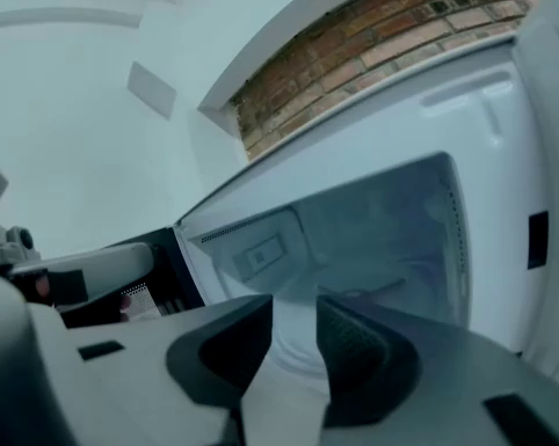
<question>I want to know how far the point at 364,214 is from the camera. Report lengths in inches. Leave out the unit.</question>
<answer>13.3</answer>
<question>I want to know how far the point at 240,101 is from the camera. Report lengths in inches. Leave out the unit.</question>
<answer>22.8</answer>
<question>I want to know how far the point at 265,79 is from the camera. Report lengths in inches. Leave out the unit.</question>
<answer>19.1</answer>
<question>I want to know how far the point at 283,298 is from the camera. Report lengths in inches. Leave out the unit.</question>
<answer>12.9</answer>
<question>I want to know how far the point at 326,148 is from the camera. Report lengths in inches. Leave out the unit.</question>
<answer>2.8</answer>
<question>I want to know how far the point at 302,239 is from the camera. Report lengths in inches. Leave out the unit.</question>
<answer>16.8</answer>
